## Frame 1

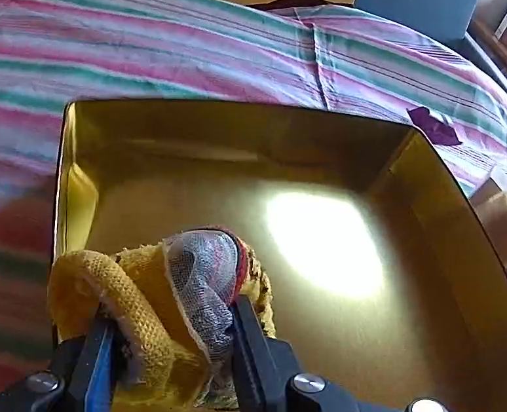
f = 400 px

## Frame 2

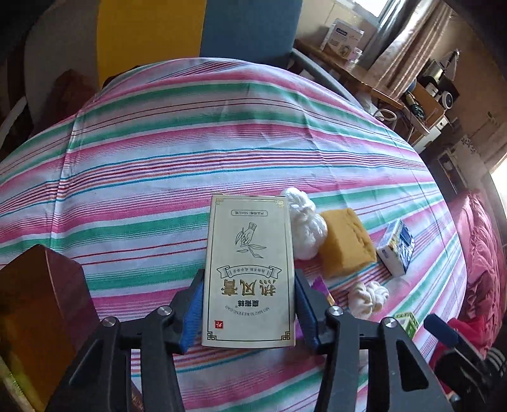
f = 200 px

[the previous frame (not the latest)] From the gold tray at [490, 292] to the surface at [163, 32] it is 0.372 metres.
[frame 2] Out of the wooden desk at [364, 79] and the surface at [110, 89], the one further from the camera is the wooden desk at [364, 79].
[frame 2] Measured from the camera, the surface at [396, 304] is 0.190 metres away.
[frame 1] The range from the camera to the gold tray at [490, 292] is 0.252 metres.
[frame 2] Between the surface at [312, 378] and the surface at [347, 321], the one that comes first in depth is the surface at [347, 321].
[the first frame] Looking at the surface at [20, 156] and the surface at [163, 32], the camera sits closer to the surface at [20, 156].
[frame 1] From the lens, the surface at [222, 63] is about 0.368 metres away.
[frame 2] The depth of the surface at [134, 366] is 0.104 metres.
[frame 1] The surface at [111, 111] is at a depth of 0.226 metres.
